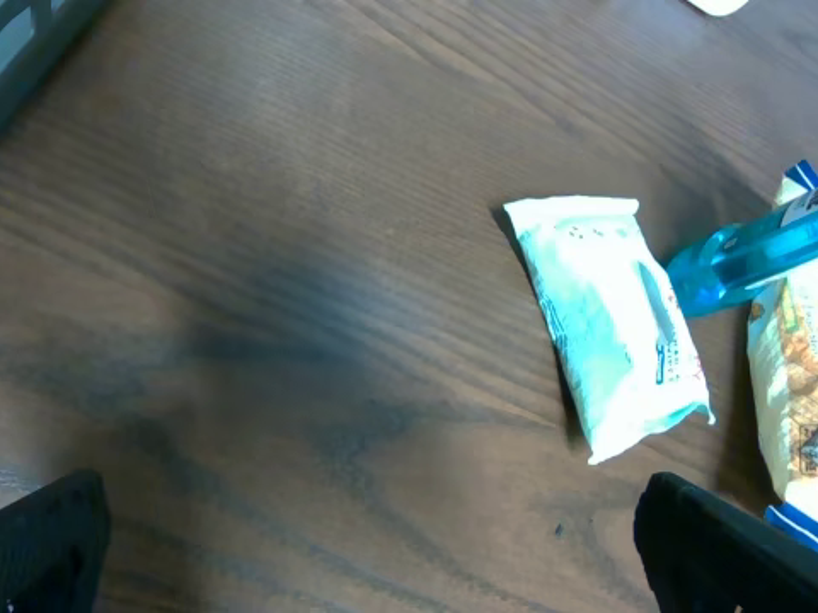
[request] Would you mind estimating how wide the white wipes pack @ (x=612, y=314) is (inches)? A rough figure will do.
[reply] Just about 2 in.
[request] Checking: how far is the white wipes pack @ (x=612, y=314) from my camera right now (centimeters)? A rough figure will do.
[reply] The depth is 24 cm.
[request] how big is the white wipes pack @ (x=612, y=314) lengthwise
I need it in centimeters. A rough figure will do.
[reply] It's 11 cm long.
